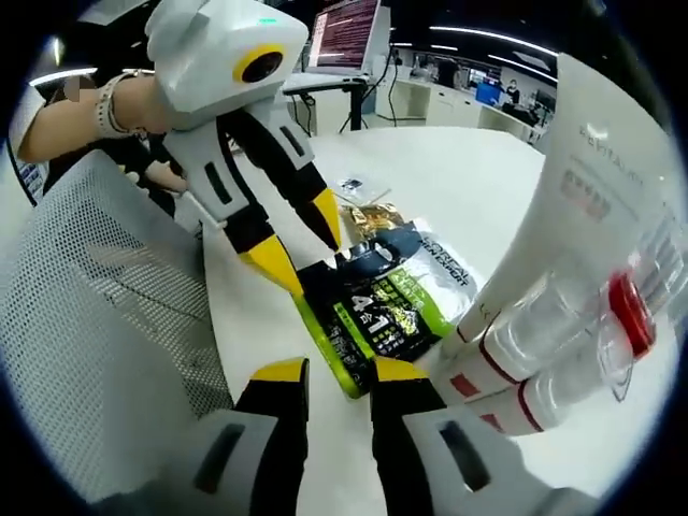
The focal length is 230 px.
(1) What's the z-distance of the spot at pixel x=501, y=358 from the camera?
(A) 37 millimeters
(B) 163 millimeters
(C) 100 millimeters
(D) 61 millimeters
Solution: (D)
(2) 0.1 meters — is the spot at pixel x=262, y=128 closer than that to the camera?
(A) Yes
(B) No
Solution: (B)
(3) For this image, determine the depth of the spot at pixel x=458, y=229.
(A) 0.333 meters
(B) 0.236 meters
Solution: (B)
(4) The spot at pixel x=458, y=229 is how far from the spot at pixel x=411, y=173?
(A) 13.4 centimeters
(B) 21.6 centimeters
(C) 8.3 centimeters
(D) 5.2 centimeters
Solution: (A)
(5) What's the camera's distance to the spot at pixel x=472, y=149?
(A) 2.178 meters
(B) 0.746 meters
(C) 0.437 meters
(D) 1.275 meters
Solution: (C)
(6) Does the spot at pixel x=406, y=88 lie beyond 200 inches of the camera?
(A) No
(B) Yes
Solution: (A)
